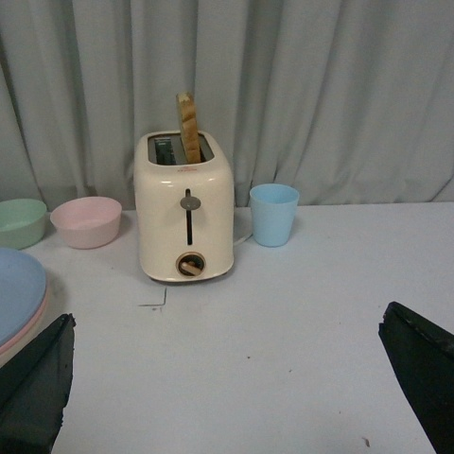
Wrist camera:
Query: Find the depth of the cream toaster at (183, 222). No need to be exact.
Result: about 47 cm
